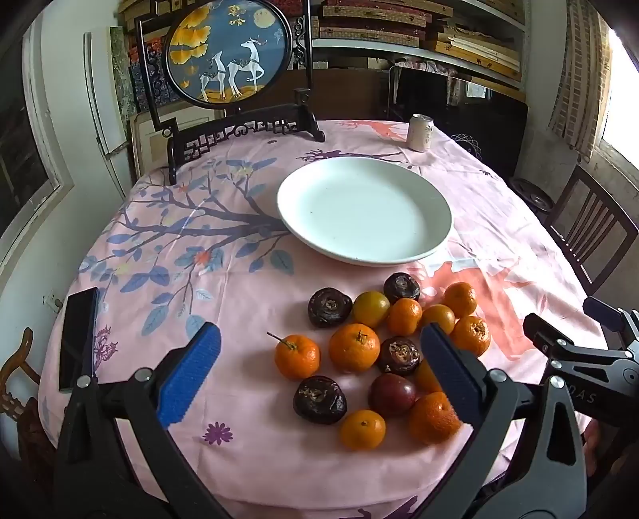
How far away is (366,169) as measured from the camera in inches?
16.60

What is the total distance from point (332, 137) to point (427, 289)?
48.2 cm

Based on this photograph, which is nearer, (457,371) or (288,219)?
(457,371)

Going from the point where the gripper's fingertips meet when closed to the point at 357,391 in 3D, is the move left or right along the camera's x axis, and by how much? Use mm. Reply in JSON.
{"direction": "right", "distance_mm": 33}

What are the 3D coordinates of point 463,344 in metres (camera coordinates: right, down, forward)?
(0.136, 0.086, 0.191)

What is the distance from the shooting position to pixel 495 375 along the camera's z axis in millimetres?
60

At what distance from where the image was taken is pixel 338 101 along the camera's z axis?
3.524 feet

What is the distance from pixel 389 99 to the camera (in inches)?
40.61

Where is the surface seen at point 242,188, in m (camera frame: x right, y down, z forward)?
(-0.138, -0.116, 0.414)

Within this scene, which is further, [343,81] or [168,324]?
[343,81]

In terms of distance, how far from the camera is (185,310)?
0.797 feet

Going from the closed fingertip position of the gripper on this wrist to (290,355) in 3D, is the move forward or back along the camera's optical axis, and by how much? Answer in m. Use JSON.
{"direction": "forward", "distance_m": 0.056}

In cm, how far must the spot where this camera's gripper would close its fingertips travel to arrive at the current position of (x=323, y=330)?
11.0

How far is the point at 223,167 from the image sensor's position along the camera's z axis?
473 mm

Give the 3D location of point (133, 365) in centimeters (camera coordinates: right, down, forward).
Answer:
(-20.2, 12.1, 18.9)

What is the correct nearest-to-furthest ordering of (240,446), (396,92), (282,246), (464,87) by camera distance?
(240,446) → (282,246) → (396,92) → (464,87)

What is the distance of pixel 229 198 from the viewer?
1.303 feet

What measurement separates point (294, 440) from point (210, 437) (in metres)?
0.074

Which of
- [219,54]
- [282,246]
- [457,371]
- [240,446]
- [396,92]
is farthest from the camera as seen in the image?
[396,92]

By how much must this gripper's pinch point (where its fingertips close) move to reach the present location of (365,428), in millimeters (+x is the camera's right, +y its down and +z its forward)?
(33, 91, 11)

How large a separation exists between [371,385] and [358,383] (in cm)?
2.1

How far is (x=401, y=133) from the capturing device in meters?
0.630

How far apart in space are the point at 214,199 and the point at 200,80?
293 millimetres

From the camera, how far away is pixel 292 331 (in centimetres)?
23.2

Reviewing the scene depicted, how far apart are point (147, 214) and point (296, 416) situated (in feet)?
1.405

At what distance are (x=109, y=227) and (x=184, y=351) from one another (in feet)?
1.496

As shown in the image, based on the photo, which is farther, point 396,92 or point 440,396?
point 396,92
